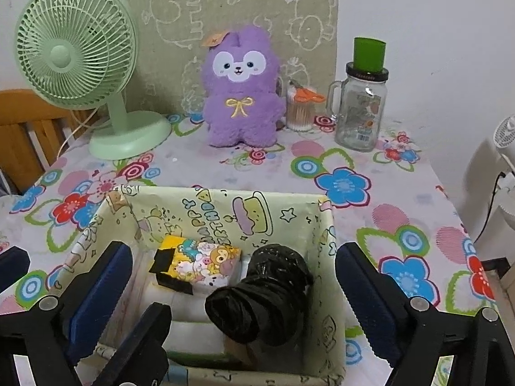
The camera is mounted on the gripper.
Prompt: The arm nudges the yellow cartoon-printed tissue pack seen at (199,261) directly toward the worktop seen at (393,202). In which image direction does the yellow cartoon-printed tissue pack seen at (199,261) move, right or left?
Response: right

Prompt: To stretch a string straight from the camera to one object, which needs the shorter string, the worktop seen at (393,202) or the yellow cartoon-printed tissue pack seen at (199,261)?
Response: the yellow cartoon-printed tissue pack

Prompt: If a strip of tape covers one side edge of the picture far enough to hide the green desk fan seen at (76,58) but not the worktop seen at (393,202), which edge is it on: right or left?
Response: left

Prompt: One statement says the green desk fan seen at (76,58) is right of the image centre; another says it is left. Which should be rejected, the first or the second?
Response: the first

